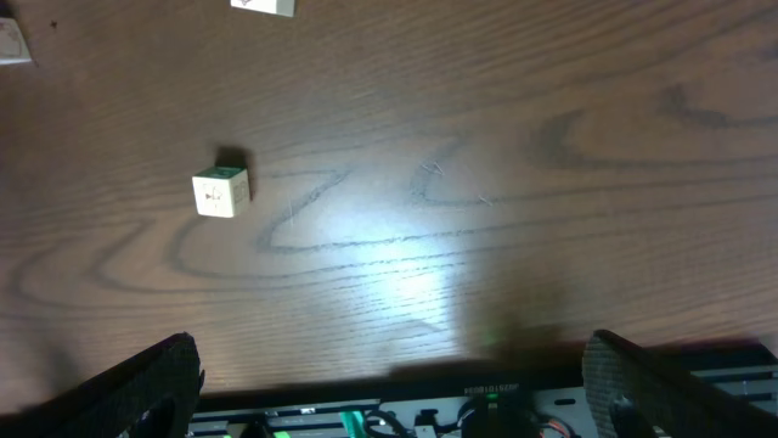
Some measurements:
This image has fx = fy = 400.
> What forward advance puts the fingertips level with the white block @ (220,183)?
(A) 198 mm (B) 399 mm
(A) 198 mm
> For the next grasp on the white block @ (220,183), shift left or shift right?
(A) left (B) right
(A) left
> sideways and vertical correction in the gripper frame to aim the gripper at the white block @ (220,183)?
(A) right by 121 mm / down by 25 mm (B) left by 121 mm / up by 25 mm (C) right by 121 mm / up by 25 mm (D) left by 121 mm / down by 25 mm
(D) left by 121 mm / down by 25 mm
